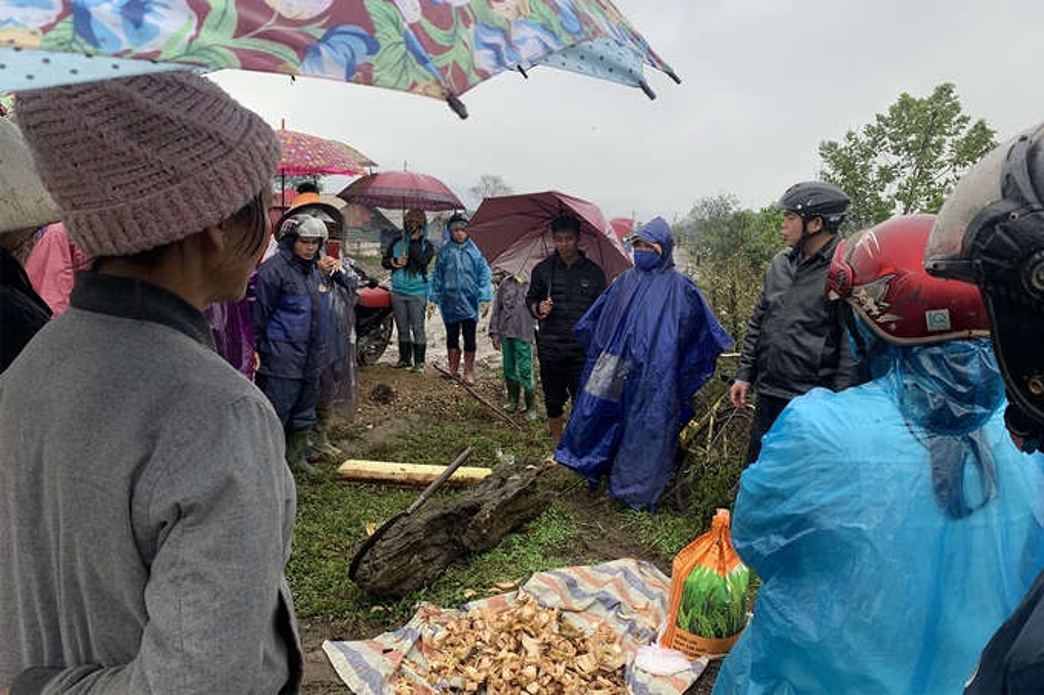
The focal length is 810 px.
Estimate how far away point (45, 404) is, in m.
1.248
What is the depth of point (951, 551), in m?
1.592
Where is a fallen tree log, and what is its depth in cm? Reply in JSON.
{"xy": [452, 530], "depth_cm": 318.2}
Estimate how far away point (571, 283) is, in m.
4.303
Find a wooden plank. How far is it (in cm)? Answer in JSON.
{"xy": [404, 474], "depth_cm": 400.9}
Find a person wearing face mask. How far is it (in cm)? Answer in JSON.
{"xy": [640, 372], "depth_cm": 373.1}
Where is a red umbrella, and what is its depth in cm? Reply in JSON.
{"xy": [533, 237], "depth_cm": 473.3}
